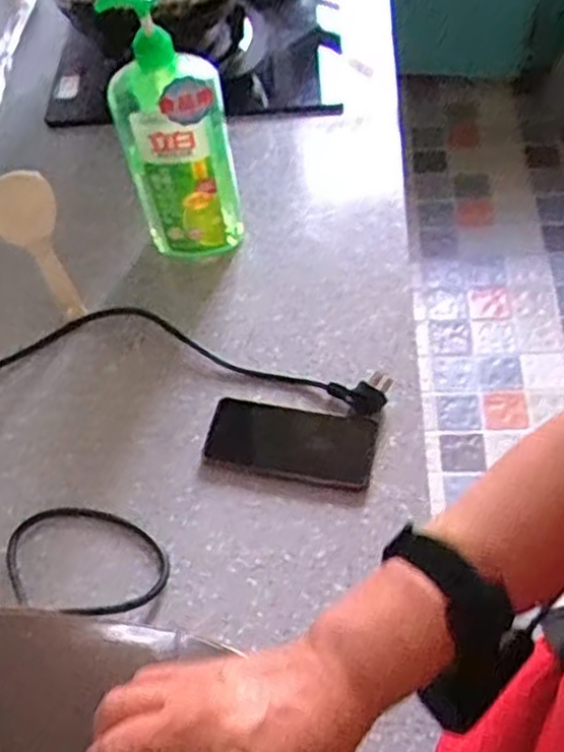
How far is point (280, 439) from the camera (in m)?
0.735
